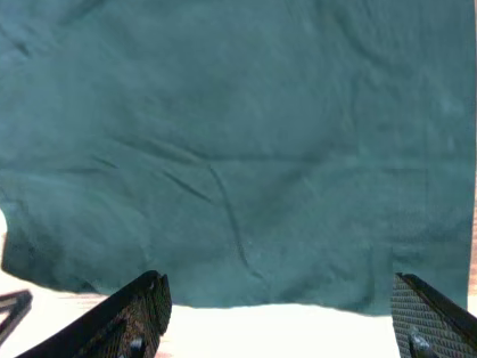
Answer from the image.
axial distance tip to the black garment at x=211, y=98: 18.6 cm
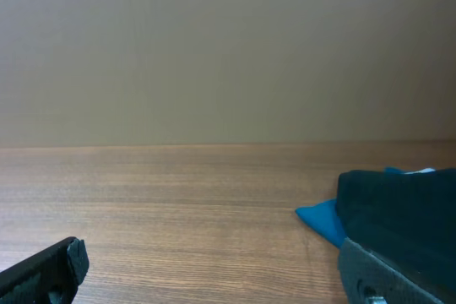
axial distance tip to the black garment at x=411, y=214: 20.6 cm
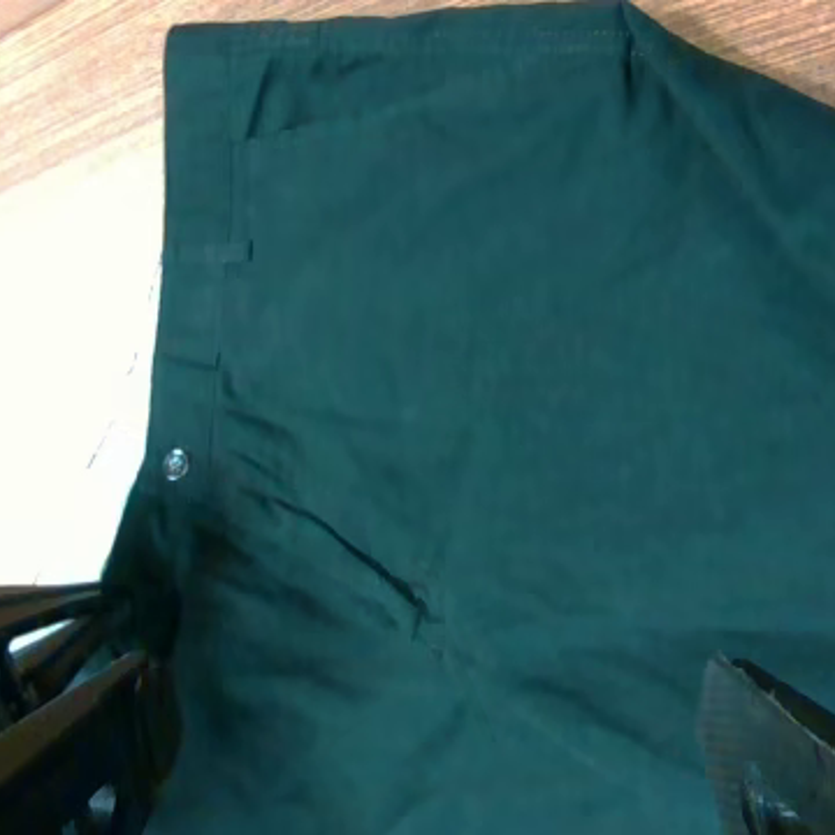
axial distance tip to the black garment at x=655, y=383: 20.9 cm
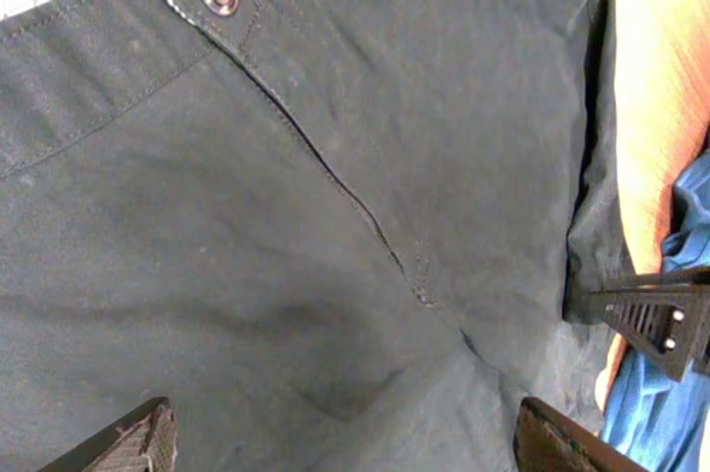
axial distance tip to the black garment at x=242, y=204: 11.8 cm
